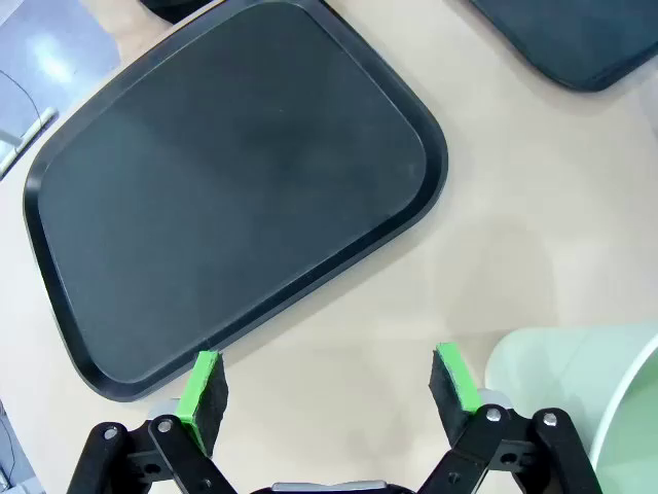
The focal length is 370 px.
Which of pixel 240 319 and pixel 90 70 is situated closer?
pixel 240 319

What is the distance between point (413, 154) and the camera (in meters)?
0.257

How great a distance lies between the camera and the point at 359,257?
24.3cm

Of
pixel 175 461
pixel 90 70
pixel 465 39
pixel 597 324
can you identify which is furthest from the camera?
pixel 90 70

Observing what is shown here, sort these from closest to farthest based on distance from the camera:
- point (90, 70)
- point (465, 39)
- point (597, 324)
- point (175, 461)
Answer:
point (175, 461) < point (597, 324) < point (465, 39) < point (90, 70)

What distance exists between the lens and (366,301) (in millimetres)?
252

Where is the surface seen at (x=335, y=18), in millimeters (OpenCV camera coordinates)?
(6, -197, 269)

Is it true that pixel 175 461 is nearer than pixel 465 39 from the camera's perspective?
Yes

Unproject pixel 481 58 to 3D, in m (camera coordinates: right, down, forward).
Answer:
(0.129, -0.165, 0.265)

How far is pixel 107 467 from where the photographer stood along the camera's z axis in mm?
72

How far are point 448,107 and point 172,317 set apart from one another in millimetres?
265

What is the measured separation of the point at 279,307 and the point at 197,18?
0.274m

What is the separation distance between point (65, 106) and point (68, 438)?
1700 mm

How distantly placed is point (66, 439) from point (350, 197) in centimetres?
34.7

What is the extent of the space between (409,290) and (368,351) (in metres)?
0.050

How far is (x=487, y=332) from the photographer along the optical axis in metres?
0.240

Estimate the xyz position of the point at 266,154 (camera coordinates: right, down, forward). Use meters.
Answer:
(-0.046, -0.074, 0.269)

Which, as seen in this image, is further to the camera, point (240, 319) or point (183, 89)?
point (183, 89)

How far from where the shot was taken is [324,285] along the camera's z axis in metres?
0.256

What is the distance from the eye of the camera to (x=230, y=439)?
249 millimetres

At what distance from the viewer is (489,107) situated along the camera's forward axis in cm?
25.9

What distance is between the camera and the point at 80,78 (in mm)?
1351

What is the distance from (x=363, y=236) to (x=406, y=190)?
44 millimetres
